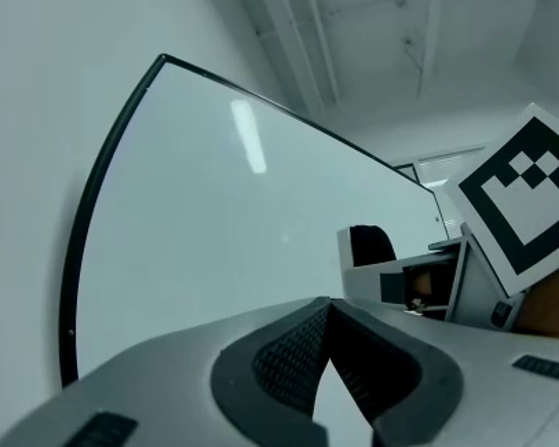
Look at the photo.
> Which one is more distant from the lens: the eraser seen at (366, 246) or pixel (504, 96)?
pixel (504, 96)
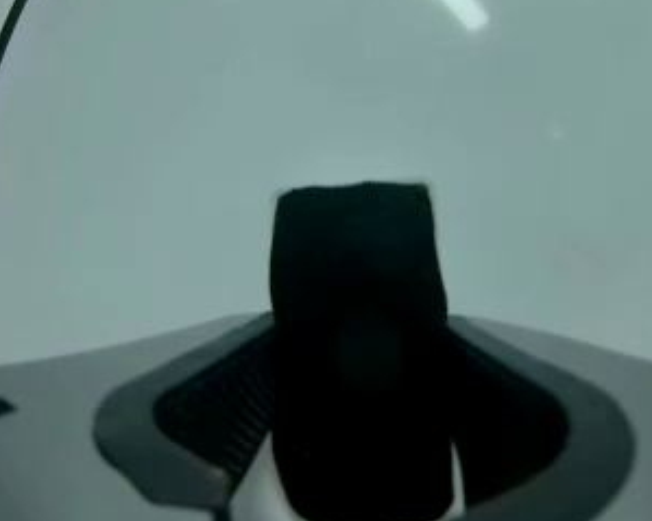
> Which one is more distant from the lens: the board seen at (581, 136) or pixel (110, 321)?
pixel (110, 321)
